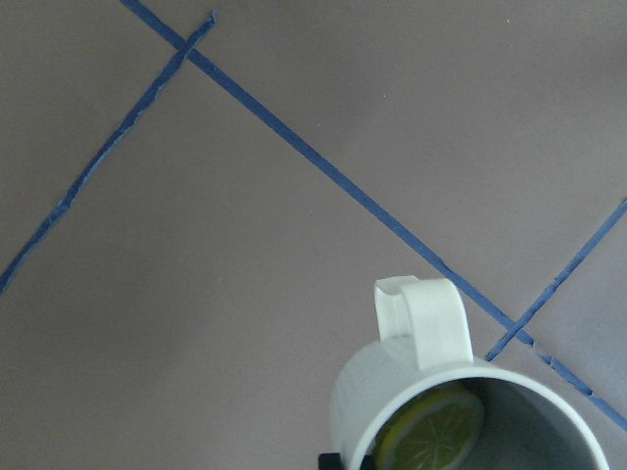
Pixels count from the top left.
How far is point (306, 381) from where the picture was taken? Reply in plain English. The camera sees point (306, 381) at a depth of 43.5 cm.
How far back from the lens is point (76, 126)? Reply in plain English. Measured from the camera, point (76, 126) is 36.4 cm away.
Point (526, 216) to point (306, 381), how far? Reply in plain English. The vector from point (526, 216) to point (306, 381) has a length of 26.0 cm.
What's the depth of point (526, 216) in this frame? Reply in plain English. The estimated depth of point (526, 216) from the camera is 42.8 cm.
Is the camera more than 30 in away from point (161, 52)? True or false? False
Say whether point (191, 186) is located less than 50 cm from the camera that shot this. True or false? True
